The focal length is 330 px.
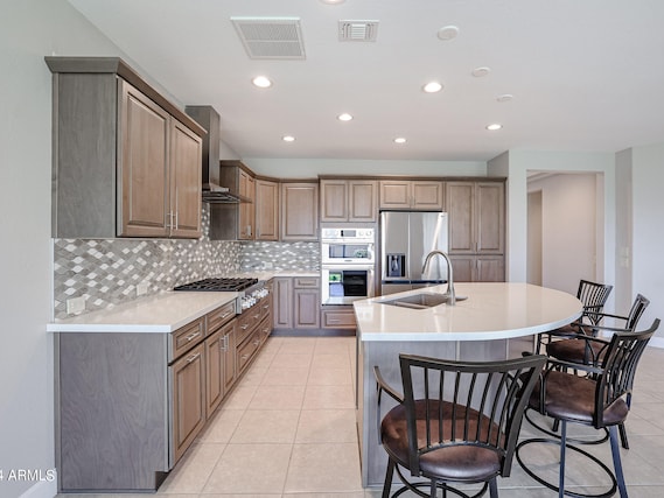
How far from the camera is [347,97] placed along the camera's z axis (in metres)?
2.92

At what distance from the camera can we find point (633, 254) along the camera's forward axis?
4106 mm

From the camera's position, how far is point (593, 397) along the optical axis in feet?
5.10

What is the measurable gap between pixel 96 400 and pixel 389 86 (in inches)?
114

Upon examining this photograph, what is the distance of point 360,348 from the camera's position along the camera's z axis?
6.60 ft

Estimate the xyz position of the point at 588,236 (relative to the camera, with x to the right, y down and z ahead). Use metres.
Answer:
(4.39, -0.22, 5.41)

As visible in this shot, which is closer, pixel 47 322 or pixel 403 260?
pixel 47 322

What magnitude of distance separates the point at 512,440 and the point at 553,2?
2.16 metres

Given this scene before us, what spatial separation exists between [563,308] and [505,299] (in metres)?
0.40

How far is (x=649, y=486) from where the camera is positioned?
170cm

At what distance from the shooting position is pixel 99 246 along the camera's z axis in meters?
2.12

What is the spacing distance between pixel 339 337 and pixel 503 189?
10.2ft

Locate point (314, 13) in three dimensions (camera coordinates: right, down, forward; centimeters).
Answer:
(-10, -135, 188)

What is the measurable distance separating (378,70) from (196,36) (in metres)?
1.26

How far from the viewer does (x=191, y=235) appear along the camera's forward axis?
2469 millimetres

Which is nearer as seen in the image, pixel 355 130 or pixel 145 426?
pixel 145 426

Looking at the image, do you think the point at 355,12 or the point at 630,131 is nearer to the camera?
the point at 355,12

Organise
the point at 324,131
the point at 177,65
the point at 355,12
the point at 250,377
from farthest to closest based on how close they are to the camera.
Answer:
1. the point at 324,131
2. the point at 250,377
3. the point at 177,65
4. the point at 355,12

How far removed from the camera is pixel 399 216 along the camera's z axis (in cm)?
445

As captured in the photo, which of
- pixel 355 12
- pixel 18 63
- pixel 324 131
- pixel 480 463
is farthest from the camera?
pixel 324 131

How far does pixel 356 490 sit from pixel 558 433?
1514 millimetres

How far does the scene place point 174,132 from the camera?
2233 millimetres

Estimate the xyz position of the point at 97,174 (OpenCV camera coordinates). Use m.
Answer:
(-1.20, -0.38, 1.73)
